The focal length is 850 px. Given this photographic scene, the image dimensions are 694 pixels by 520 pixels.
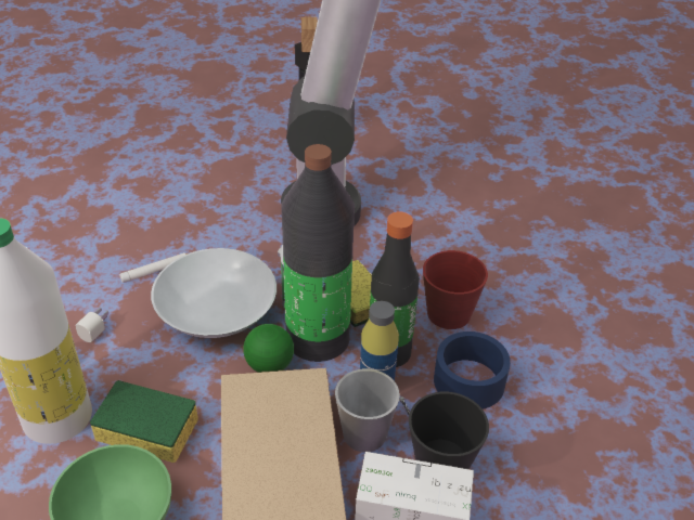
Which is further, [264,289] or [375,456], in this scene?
[264,289]

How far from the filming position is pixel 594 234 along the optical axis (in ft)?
4.450

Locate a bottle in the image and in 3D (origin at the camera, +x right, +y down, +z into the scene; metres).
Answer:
(318,259), at (-0.035, -0.001, 1.020)

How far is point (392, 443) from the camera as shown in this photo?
1.048 metres

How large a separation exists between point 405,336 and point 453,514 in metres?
0.270

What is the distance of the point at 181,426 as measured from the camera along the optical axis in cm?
101.2

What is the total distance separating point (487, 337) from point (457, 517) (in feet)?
0.951

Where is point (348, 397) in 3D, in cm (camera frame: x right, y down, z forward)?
(0.2, 16.8, 104.1)

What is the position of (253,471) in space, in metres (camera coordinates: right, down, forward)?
(-0.105, 0.236, 0.943)

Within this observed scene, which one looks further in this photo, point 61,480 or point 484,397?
point 484,397

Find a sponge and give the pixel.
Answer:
(145,419)

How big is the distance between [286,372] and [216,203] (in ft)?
1.437

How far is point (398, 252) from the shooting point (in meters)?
1.022

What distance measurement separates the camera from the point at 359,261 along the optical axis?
1250 mm

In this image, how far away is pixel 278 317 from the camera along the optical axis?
3.946 feet

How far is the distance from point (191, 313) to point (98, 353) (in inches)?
5.52

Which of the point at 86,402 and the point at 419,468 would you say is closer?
the point at 419,468

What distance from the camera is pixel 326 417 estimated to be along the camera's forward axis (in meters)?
1.002

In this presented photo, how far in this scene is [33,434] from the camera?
1.025m
